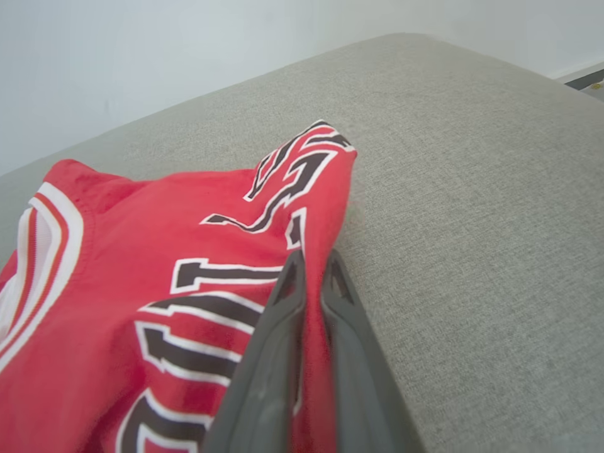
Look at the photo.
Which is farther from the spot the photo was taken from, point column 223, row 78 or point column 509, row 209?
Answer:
The farther one is point column 223, row 78.
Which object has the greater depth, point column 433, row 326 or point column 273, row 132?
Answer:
It's point column 273, row 132.
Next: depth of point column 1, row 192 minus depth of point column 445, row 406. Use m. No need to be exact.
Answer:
0.23 meters more distance.
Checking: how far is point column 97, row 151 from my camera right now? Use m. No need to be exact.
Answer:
Maybe 0.33 meters.
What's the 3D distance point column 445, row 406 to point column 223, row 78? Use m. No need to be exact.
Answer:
approx 0.59 meters
